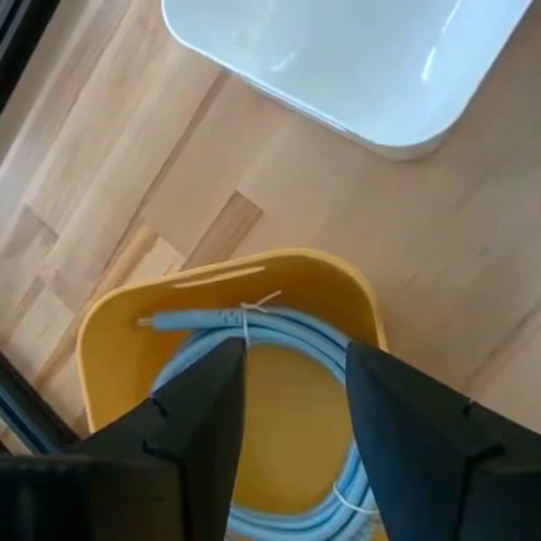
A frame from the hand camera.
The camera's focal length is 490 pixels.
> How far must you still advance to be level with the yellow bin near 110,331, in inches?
4.8 inches or so.
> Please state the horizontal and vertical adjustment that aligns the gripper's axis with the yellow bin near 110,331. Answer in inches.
Move the gripper 3.0 inches to the left and 2.1 inches down.
